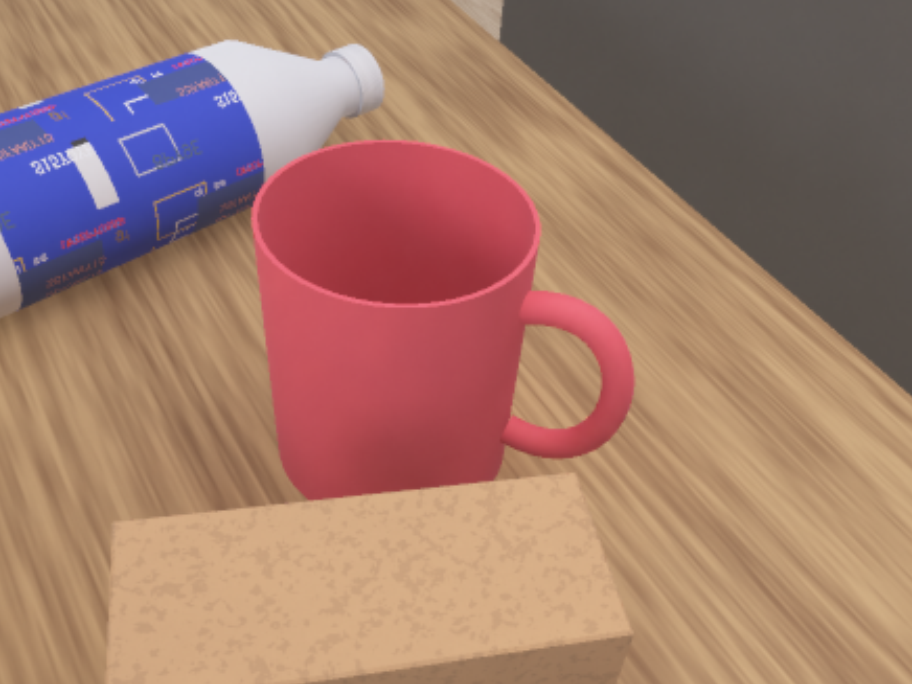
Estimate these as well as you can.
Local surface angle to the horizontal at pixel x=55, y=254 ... 90 degrees
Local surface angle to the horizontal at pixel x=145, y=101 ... 18 degrees
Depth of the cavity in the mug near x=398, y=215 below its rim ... 4 in
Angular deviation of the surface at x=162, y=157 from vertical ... 33 degrees
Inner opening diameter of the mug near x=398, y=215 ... 3 in
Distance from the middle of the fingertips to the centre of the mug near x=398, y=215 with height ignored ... 8 in
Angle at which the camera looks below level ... 41 degrees
